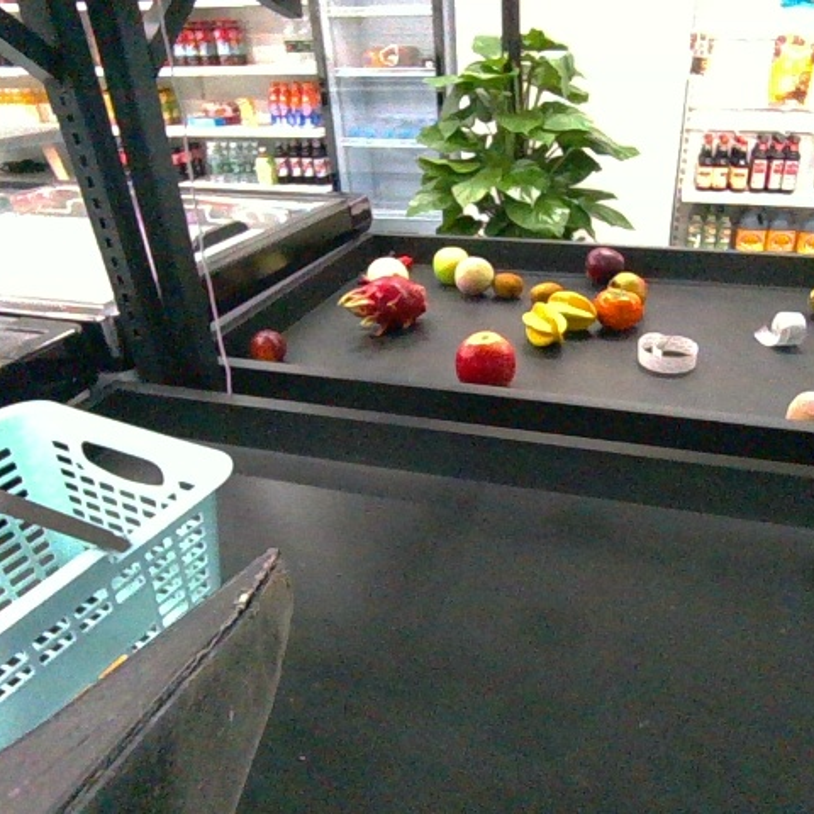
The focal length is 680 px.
### How far to the side of the end effector does the basket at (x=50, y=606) lie? Use centimetres.
left 29.0 cm

### What's the z-distance of the basket from the camera? Use centimetres.
42.0 cm

### vertical offset of the basket from the tool axis in the end effector's frame? Use centimetres.
down 24.4 cm

